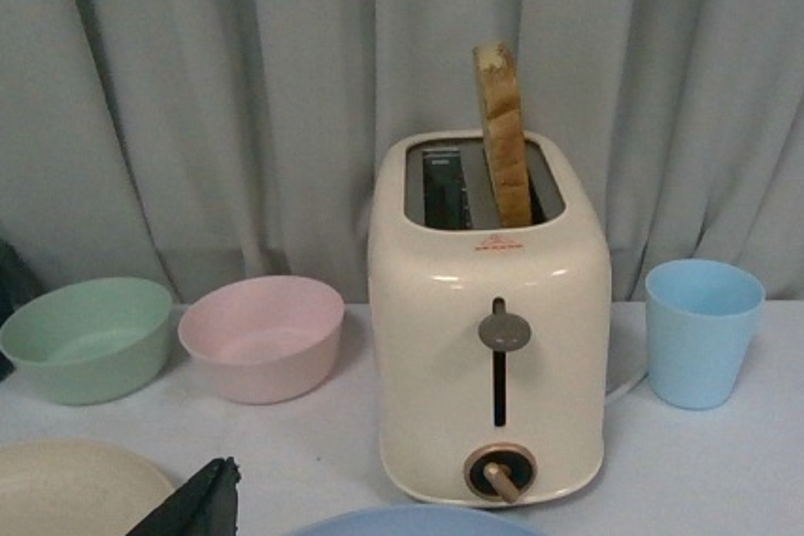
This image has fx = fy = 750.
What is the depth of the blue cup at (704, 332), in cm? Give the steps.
Real size ≈ 10.2 cm
Edge pixels: (704, 261), (704, 408)
Size in pixels = 408 - 261 = 147 px
Distance from the camera = focal length · real size / size in pixels = 750 · 10.2 / 147 = 52.0 cm
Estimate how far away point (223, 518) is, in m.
0.09
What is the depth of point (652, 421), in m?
0.51
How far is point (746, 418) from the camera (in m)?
0.51
